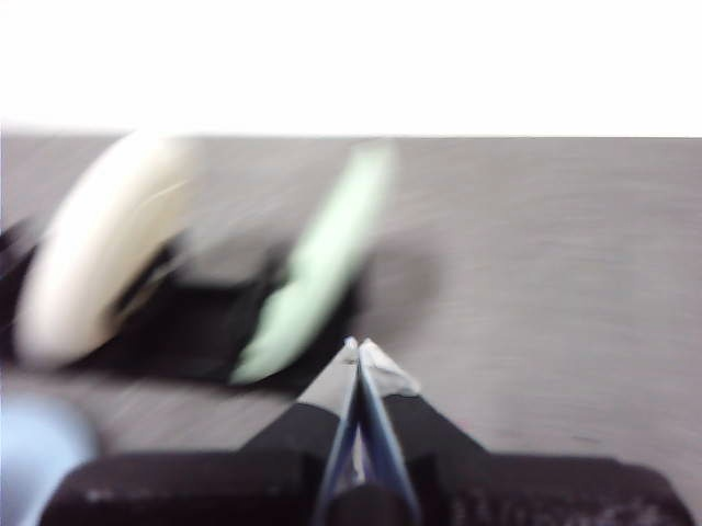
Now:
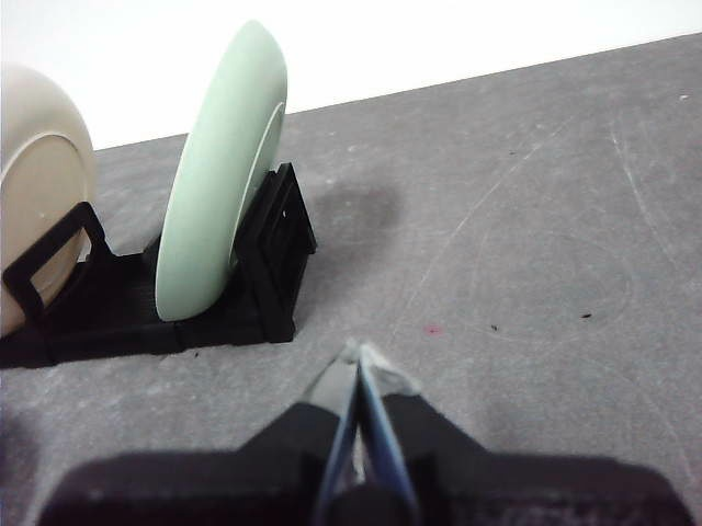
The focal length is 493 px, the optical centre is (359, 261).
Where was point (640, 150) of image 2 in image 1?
[672, 273]
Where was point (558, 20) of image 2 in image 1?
[623, 102]
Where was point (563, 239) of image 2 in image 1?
[591, 356]
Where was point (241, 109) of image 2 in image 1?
[359, 239]
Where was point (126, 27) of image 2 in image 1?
[214, 27]
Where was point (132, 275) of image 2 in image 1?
[205, 297]
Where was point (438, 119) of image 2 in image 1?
[492, 182]
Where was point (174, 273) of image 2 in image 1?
[278, 358]
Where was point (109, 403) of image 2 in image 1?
[189, 429]
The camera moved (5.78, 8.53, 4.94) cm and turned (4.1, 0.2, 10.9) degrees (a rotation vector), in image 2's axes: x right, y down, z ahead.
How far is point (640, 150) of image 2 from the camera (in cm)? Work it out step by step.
In image 1: (672, 273)
Lens distortion: small
With the camera's turn undone = (672, 273) rotated by (-4.1, -0.2, -10.9) degrees = (670, 249)
Parallax in y = 249 - 150 = 99 px
Pixels from centre = 249 - 261 = -12 px
Depth = (focal length · move down - pixels from centre · move ahead) / parallax = (493 · 8.53 - (-12) · 4.94) / 99 = (4205.29 - (-59.28)) / 99 = 4264.57 / 99 = 43.1 cm
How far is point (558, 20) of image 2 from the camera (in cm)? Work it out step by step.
In image 1: (623, 102)
Lens distortion: small
With the camera's turn undone = (623, 102) rotated by (-4.1, -0.2, -10.9) degrees = (584, 95)
Parallax in y = 95 - 20 = 75 px
Pixels from centre = 95 - 261 = -166 px
Depth = (focal length · move down - pixels from centre · move ahead) / parallax = (493 · 8.53 - (-166) · 4.94) / 75 = (4205.29 - (-820.04)) / 75 = 5025.33 / 75 = 67.0 cm
